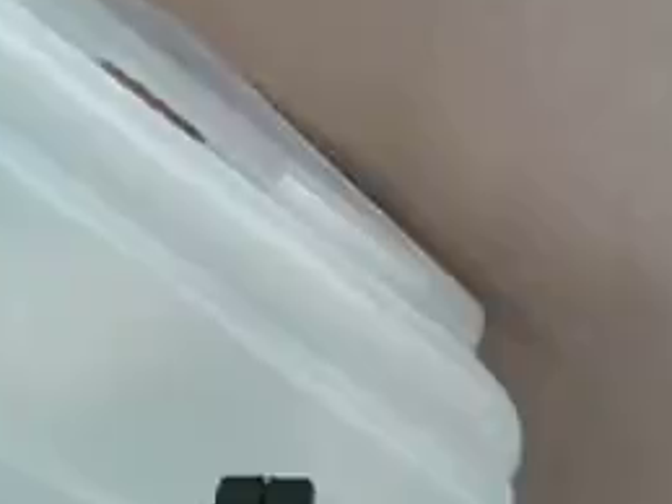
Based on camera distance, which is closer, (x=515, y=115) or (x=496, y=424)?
(x=496, y=424)

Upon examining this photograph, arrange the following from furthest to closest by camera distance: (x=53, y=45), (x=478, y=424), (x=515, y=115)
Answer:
1. (x=515, y=115)
2. (x=478, y=424)
3. (x=53, y=45)

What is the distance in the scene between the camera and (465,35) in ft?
0.987

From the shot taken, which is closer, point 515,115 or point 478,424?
point 478,424

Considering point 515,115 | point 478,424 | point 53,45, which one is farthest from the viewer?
point 515,115

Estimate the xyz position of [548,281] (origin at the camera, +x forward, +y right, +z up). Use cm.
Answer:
(33.2, 7.0, -1.0)

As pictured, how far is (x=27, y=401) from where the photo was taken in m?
0.178

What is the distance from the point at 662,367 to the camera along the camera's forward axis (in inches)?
13.74

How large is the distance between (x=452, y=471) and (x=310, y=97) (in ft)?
0.476

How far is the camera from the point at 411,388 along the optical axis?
192 mm

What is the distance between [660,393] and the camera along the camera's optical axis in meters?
0.353

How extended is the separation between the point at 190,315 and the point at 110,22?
0.193 ft

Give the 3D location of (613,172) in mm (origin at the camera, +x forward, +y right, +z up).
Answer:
(322, 89, 26)

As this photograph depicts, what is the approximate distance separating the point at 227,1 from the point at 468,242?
10.7cm

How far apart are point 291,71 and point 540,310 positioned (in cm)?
11.5

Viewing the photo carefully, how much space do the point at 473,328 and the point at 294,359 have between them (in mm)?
52

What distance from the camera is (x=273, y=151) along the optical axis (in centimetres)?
20.4

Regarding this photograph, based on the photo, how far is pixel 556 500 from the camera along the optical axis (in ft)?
1.186

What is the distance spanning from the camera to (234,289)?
178 millimetres

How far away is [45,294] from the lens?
0.170 m

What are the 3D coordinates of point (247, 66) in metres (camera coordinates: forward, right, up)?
(0.296, -0.026, 0.055)

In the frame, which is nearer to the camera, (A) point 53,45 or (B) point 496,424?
(A) point 53,45

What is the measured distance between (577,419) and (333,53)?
0.153 meters
